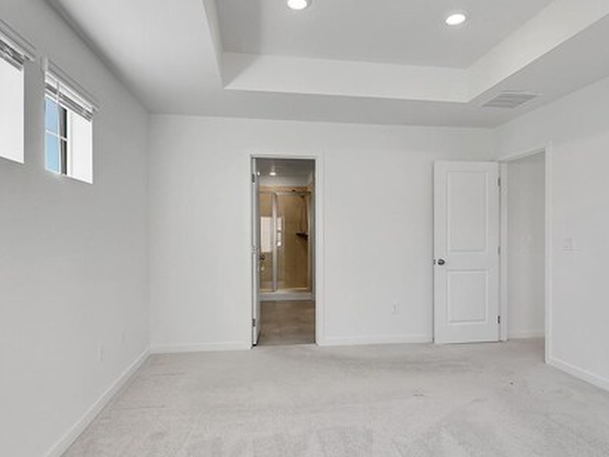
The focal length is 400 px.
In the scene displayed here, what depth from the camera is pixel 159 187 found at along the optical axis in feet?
13.6

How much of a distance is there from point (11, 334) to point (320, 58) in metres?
2.86

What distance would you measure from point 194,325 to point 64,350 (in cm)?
190

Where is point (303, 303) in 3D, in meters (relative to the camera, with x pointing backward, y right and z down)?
(-7.38, 0.00, 1.41)

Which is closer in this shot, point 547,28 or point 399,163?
point 547,28

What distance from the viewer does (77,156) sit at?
276 cm

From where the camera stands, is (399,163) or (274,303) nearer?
(399,163)

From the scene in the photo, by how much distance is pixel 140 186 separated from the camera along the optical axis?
383 centimetres

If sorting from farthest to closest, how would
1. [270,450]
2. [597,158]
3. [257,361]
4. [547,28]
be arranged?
[257,361] → [597,158] → [547,28] → [270,450]

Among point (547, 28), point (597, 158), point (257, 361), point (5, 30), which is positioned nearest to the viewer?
point (5, 30)

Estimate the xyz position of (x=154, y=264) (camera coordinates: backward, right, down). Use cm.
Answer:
(-413, -149, 38)

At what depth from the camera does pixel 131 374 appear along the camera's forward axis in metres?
3.41

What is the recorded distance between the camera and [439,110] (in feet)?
12.4

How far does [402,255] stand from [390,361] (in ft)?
3.89

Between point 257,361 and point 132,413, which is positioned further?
point 257,361

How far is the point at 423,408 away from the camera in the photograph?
2616 millimetres

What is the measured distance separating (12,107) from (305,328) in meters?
3.99

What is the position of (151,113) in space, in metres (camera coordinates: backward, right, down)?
(-4.14, -1.51, -1.14)

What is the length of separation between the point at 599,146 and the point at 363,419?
2758 millimetres

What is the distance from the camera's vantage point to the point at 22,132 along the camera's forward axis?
1.97 metres

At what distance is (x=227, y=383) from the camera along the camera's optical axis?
126 inches

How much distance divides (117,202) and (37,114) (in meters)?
1.19

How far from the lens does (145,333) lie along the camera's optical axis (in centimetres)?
394
